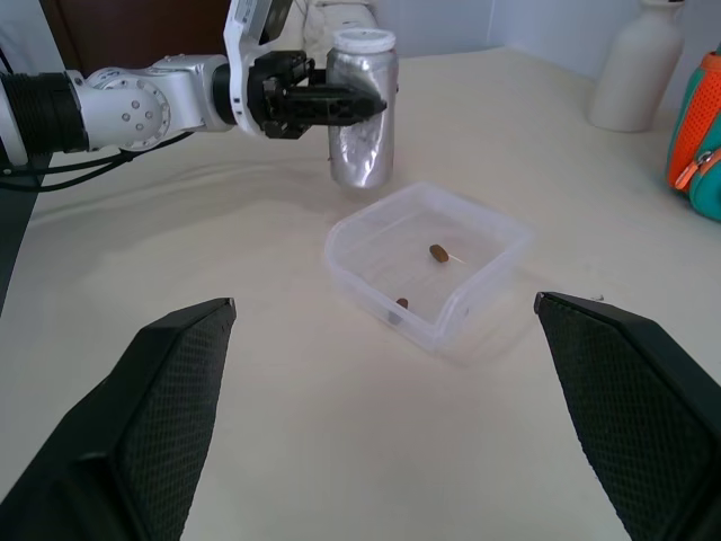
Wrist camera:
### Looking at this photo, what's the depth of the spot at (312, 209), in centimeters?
Around 40.4 centimeters.

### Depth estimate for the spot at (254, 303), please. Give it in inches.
Around 12.2 inches.

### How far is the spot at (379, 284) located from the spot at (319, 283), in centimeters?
Around 4.4 centimeters.

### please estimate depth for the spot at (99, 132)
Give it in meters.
Around 0.316 meters.

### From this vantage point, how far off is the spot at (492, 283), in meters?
Around 0.305 meters.

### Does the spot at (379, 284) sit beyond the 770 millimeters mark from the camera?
No.

